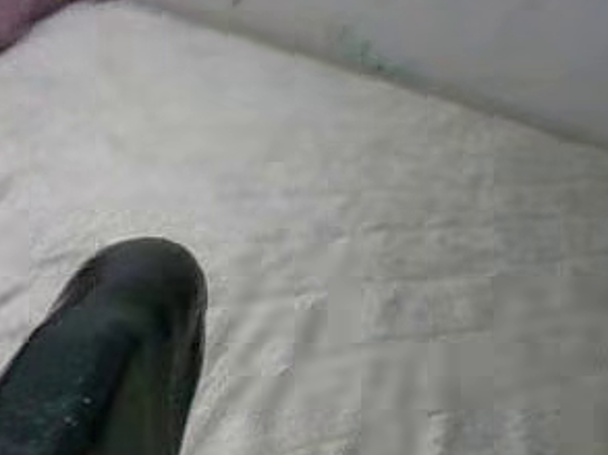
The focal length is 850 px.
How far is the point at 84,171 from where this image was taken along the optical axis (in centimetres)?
98.0

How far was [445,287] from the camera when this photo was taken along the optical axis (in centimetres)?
92.1

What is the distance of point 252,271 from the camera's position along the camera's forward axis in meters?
0.867

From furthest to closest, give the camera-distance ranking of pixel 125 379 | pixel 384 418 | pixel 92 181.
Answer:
pixel 92 181 → pixel 384 418 → pixel 125 379

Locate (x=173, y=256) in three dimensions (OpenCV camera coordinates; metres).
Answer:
(-0.015, 0.003, 0.099)

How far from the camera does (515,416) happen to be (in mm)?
753

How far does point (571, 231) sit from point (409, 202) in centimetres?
23.1

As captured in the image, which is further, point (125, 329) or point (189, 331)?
point (189, 331)

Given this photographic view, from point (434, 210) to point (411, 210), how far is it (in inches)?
1.41

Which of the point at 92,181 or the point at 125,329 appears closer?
the point at 125,329

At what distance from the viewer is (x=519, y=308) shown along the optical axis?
92.1cm

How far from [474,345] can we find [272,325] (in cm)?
20.5

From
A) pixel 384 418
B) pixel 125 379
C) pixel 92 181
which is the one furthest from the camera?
pixel 92 181

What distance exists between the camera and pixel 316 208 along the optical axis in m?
1.017

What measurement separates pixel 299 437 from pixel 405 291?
0.268 metres

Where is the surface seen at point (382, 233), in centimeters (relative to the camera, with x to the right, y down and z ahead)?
(9.5, 0.8, 100.1)

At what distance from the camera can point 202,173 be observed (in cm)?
103.6

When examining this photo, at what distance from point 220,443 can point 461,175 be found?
2.238 feet

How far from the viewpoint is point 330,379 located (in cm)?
74.1

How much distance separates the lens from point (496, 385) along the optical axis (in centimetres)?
78.8

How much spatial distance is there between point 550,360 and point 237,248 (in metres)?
0.346

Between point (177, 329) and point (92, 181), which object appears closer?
point (177, 329)

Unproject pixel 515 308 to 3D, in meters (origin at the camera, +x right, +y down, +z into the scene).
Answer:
(0.234, 0.090, 0.918)
